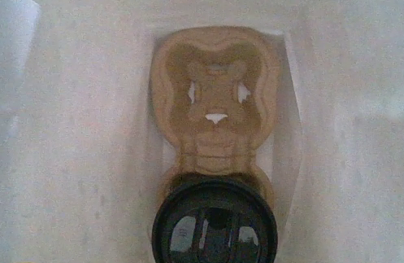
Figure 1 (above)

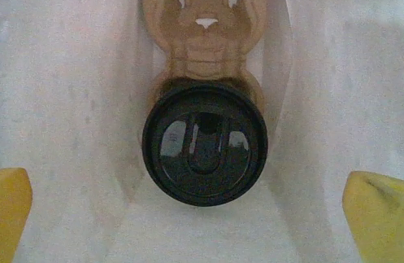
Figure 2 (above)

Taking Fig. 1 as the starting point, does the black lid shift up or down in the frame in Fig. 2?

up

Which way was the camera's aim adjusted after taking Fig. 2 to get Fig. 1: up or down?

up

